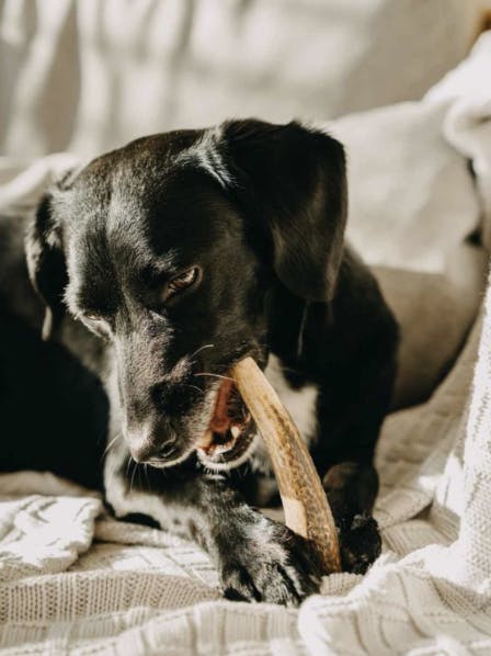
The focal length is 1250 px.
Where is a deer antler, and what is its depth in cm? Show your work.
Pixel: (290, 465)
Edges: (244, 360), (337, 570)
Size in the image = sqrt((337 - 244)^2 + (570 - 360)^2) = 230 px
Physical size: about 14.0 cm
Depth = focal length * physical size / size in the image = 1250 * 14.0 / 230 = 76.1 cm
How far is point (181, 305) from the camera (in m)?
0.805
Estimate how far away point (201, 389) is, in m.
0.803
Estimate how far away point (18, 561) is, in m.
0.747
